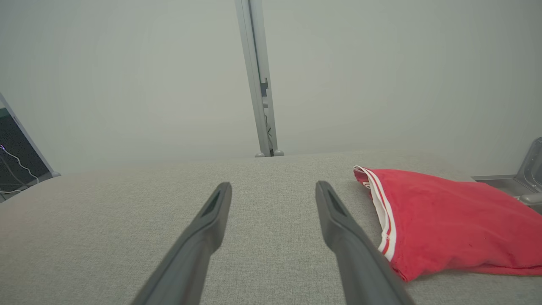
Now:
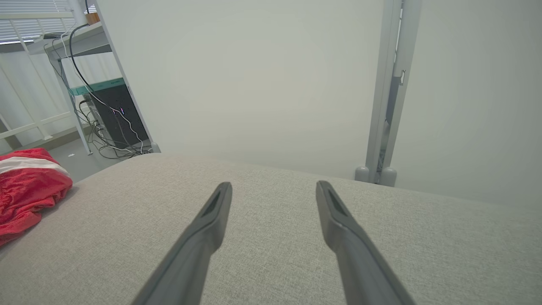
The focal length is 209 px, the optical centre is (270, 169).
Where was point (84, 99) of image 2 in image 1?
out of view
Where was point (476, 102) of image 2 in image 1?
[314, 94]
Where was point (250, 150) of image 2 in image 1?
[164, 157]
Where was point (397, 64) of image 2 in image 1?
[260, 72]
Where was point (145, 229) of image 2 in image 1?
[71, 220]
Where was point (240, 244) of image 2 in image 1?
[154, 206]
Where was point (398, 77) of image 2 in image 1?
[264, 83]
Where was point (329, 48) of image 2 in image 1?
[210, 65]
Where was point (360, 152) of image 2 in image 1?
[254, 142]
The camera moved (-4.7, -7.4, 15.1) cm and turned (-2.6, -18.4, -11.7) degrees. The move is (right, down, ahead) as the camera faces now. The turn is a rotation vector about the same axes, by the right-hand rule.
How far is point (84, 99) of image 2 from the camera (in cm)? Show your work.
Same point in image 1: out of view, so can't triangulate
Estimated depth ≈ 161.3 cm
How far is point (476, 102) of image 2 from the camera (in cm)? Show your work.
Same point in image 1: (314, 94)
Lens distortion: too large to triangulate
Estimated depth ≈ 43.5 cm
